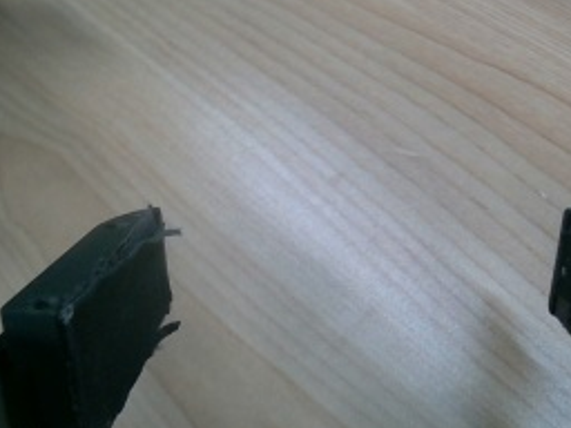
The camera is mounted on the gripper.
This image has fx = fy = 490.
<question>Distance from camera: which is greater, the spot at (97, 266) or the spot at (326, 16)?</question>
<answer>spot at (326, 16)</answer>
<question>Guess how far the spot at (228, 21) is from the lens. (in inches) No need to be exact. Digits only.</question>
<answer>7</answer>
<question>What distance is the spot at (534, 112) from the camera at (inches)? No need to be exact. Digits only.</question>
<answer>6</answer>
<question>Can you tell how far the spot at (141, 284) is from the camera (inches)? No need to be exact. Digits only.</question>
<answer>3</answer>
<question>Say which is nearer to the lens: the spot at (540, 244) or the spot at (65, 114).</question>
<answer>spot at (540, 244)</answer>
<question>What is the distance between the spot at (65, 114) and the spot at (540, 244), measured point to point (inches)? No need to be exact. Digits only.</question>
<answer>6</answer>
